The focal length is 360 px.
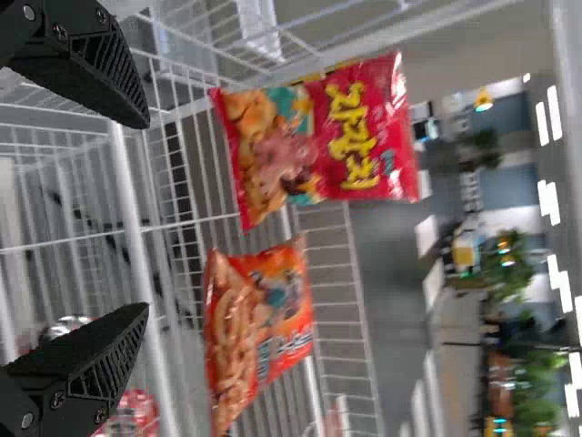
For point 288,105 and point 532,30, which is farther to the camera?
point 532,30

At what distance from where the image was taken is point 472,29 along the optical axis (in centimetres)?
125.4

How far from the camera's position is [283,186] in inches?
16.80

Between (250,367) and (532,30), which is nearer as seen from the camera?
(250,367)

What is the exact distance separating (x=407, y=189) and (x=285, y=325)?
0.216 meters

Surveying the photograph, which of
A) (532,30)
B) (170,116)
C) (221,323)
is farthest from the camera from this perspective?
(532,30)

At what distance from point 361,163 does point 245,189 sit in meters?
0.141

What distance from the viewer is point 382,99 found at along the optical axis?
40.8cm

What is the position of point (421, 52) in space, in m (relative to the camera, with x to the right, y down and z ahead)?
(0.499, -0.619, 1.349)

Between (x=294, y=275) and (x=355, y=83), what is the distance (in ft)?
0.759

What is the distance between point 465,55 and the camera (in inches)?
53.32

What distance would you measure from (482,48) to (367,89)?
1209mm

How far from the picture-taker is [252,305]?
34.4 centimetres

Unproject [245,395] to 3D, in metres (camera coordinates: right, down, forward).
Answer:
(-0.042, 0.172, 0.339)

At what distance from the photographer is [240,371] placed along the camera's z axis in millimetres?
330

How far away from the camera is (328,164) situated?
0.405 meters

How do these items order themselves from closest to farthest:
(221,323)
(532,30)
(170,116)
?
(221,323), (170,116), (532,30)

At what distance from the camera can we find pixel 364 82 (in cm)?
40.9

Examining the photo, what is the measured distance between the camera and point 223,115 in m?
0.426

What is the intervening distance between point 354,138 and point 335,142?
2.2cm

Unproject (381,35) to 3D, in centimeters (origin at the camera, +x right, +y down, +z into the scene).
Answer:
(10.9, -21.5, 42.4)

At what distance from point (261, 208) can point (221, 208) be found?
0.260 m
